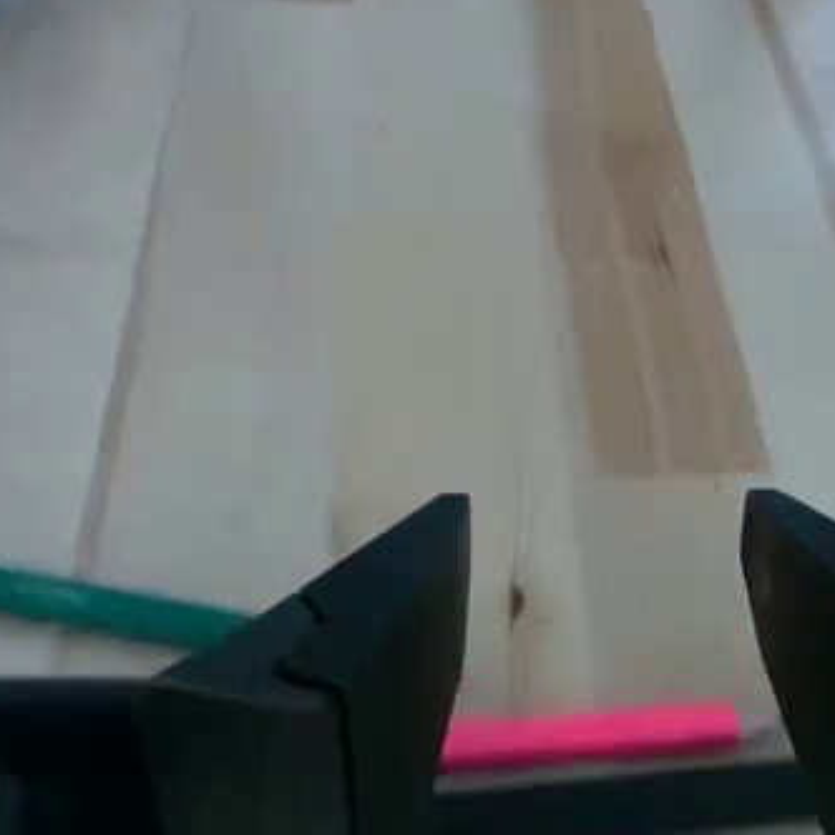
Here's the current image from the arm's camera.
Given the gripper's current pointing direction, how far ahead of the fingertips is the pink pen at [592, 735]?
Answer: 1.4 centimetres
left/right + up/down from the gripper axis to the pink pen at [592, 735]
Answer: 0.1 centimetres to the left / 4.7 centimetres down
